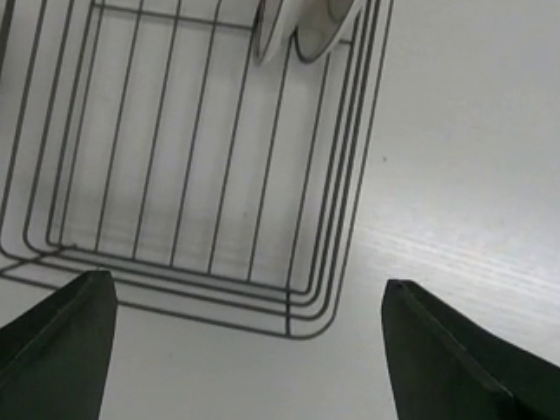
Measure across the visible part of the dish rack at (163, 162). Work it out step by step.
True size: about 30.9 cm
Edges: (9, 0), (381, 70)
Apparent size = sqrt((381 - 9)^2 + (70 - 0)^2) = 379 px
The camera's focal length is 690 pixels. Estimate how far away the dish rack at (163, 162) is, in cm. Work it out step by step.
Distance = focal length * true size / apparent size = 690 * 30.9 / 379 = 56.3 cm
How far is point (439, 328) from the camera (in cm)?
11.0
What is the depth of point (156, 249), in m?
0.538
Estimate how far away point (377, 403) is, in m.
0.516
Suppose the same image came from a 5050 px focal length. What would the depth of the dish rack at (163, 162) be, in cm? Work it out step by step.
Distance = focal length * true size / apparent size = 5050 * 30.9 / 379 = 411.7 cm
